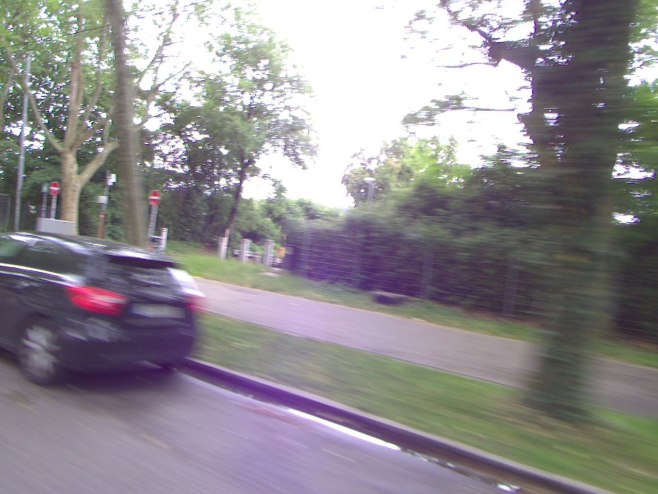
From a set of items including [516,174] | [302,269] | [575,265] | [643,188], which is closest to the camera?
[575,265]

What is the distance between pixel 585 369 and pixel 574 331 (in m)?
0.41

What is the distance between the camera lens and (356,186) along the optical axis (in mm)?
44966

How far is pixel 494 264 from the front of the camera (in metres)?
14.3

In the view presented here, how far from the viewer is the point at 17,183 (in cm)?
2654

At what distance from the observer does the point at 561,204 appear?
5168 millimetres

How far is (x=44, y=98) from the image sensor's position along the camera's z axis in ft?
116

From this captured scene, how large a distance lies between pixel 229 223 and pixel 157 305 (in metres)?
26.6

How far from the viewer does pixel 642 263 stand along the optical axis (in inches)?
489

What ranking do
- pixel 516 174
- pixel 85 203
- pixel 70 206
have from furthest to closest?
pixel 85 203
pixel 70 206
pixel 516 174

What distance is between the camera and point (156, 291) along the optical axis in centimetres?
486

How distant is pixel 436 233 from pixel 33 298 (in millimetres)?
13287

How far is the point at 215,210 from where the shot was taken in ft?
105

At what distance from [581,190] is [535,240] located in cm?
982

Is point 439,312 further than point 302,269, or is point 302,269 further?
point 302,269

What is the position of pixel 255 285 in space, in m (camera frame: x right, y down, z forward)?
(-2.32, 1.16, 14.97)

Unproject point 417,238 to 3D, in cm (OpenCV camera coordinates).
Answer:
(286, -26, 1565)

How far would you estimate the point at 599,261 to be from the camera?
505cm

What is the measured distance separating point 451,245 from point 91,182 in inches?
778

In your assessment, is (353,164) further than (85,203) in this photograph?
Yes

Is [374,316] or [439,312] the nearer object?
[374,316]

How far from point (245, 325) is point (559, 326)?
5.41 metres

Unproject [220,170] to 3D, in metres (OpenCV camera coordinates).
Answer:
(-7.55, -5.10, 32.99)
